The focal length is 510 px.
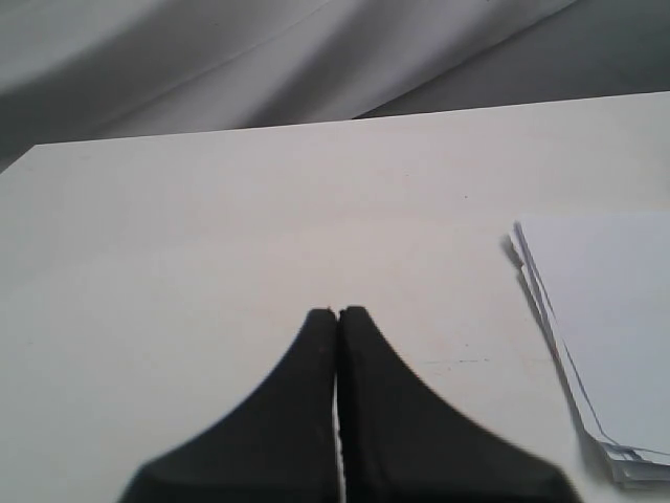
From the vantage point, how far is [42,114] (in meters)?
0.863

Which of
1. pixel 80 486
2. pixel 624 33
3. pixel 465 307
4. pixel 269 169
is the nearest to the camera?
pixel 80 486

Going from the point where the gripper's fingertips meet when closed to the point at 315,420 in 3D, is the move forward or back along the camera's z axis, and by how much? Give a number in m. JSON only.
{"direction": "back", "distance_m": 0.050}

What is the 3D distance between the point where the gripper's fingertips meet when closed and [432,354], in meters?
0.228

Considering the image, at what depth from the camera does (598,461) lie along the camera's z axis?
0.265 meters

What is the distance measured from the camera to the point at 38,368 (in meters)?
0.361

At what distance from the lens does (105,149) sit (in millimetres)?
661

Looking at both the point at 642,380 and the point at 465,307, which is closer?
the point at 642,380

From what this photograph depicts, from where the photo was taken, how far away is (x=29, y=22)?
788 mm

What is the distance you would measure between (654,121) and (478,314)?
371 millimetres

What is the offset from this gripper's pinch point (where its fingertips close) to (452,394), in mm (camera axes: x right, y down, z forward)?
(69, 67, 187)

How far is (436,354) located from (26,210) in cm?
45.9

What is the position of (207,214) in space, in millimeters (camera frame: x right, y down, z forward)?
(-123, -14, 506)

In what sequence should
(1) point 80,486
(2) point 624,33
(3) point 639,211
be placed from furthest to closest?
(2) point 624,33 → (3) point 639,211 → (1) point 80,486

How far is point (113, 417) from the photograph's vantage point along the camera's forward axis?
1.050 ft

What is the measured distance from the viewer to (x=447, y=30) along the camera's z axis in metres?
0.820

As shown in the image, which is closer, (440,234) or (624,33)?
(440,234)

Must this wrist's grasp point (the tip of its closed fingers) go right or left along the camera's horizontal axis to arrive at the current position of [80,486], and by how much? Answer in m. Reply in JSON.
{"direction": "left", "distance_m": 0.140}

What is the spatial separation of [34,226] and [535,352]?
47.6cm

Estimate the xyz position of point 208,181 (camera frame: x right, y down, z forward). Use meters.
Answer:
(-0.135, -0.050, 0.560)

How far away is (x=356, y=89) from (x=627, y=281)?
0.595m

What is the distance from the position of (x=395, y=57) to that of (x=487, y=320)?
0.592m

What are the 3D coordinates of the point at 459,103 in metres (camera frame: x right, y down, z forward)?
(0.220, -0.218, 0.903)

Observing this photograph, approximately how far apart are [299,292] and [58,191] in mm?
347

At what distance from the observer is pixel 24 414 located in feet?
1.081

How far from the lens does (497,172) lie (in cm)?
51.2

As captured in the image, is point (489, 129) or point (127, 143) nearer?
point (489, 129)
